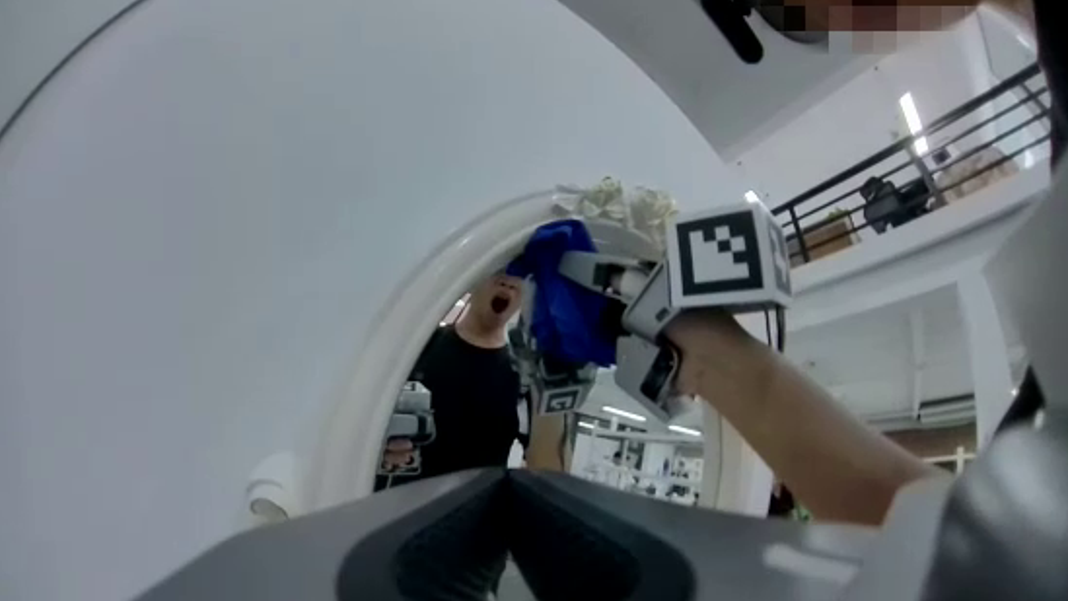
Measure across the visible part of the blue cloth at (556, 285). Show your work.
True size ≈ 14.4 cm
Edges: (543, 226), (575, 364)
Apparent size = sqrt((575 - 543)^2 + (364 - 226)^2) = 142 px
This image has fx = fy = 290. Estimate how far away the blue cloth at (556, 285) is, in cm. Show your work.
Distance = focal length * true size / apparent size = 290 * 14.4 / 142 = 29.4 cm
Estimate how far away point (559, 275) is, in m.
0.295
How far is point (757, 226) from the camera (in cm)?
14.3
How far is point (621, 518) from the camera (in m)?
0.065
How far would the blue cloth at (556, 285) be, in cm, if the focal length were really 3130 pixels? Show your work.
Distance = focal length * true size / apparent size = 3130 * 14.4 / 142 = 317.4 cm
